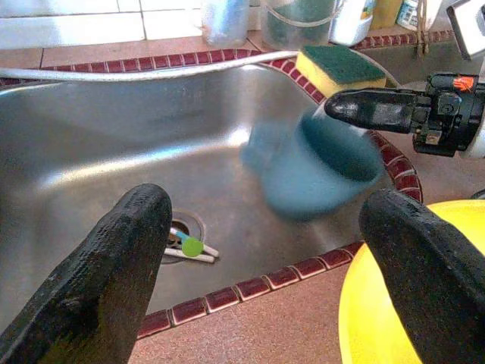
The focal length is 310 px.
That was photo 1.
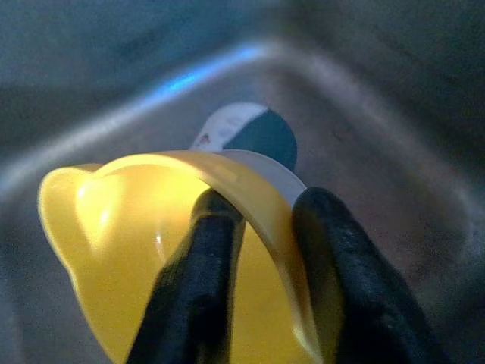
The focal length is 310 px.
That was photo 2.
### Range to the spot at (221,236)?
about 7 centimetres

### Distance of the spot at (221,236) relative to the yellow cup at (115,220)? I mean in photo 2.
about 10 centimetres

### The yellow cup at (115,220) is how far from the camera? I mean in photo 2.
about 15 centimetres

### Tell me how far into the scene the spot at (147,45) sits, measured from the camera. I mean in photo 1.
about 42 centimetres

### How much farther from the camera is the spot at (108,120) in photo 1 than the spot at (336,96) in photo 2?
11 centimetres

